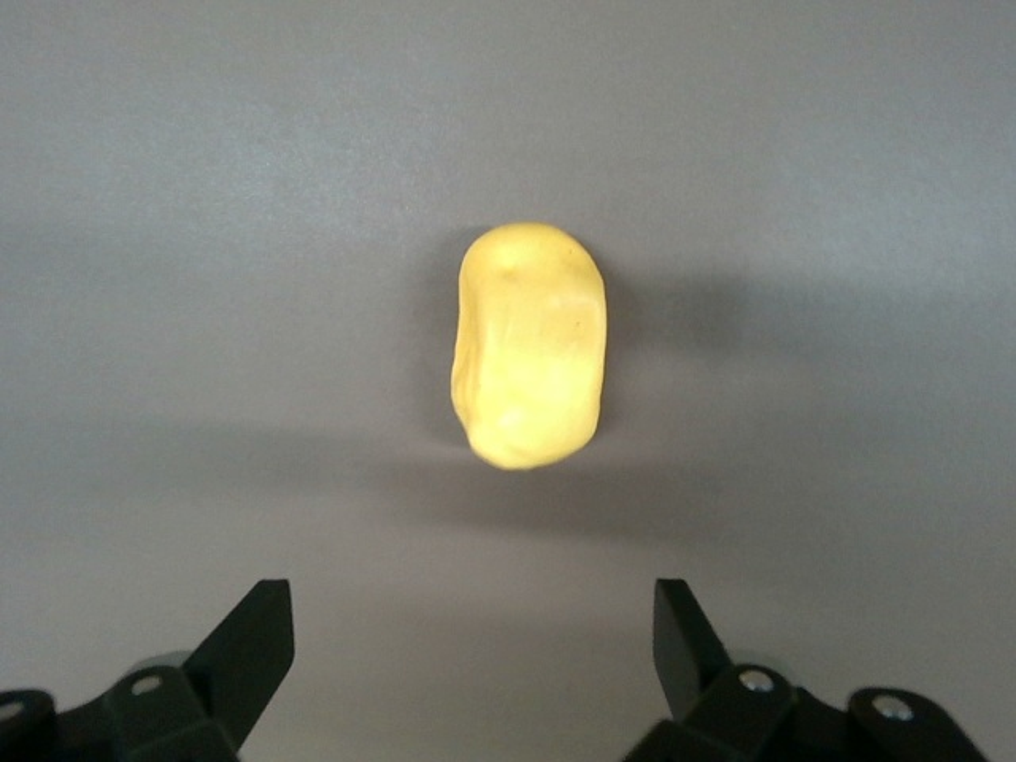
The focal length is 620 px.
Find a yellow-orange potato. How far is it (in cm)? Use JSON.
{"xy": [531, 346], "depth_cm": 18.5}
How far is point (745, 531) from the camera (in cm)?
26.7
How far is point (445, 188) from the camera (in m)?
0.236
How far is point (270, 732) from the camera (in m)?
0.288
